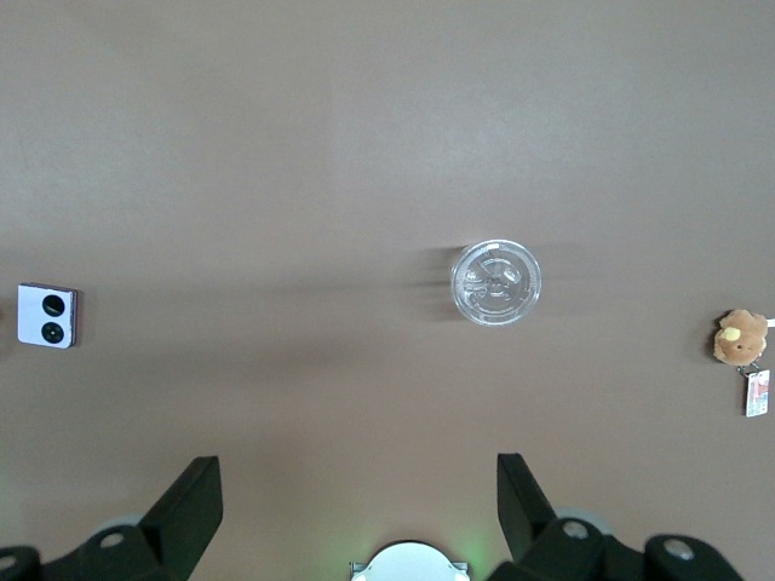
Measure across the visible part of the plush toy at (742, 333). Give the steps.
True size ≈ 7.5 cm
Endpoints: (733, 364), (749, 312)
Apparent size = sqrt((749 - 733)^2 + (364 - 312)^2) = 54 px
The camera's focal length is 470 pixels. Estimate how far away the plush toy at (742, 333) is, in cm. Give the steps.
Distance = focal length * true size / apparent size = 470 * 7.5 / 54 = 65.3 cm
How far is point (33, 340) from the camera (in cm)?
65.8
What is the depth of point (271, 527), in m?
0.729
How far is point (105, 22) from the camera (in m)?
0.597
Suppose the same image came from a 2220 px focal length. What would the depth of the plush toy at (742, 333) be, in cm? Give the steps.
Distance = focal length * true size / apparent size = 2220 * 7.5 / 54 = 308.3 cm
